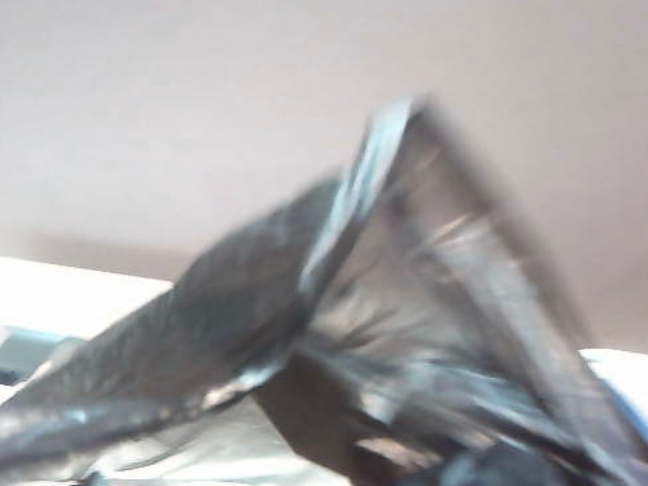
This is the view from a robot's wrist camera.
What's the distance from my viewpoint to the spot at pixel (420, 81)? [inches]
About 16.2 in
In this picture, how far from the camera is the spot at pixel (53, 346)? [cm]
About 56.3 cm
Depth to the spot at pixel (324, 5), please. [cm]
About 39.4 cm
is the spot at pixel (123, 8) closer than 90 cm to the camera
Yes
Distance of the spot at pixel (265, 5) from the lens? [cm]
About 40.2 cm
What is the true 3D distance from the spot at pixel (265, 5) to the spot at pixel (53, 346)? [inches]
About 14.7 in
